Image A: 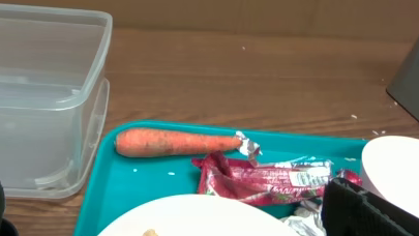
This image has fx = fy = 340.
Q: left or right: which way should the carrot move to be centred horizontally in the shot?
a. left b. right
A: b
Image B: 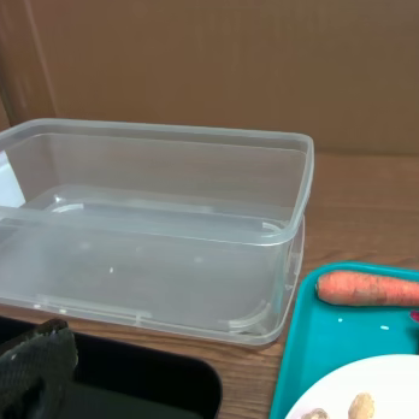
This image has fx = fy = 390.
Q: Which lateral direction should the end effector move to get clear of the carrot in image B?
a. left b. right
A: a
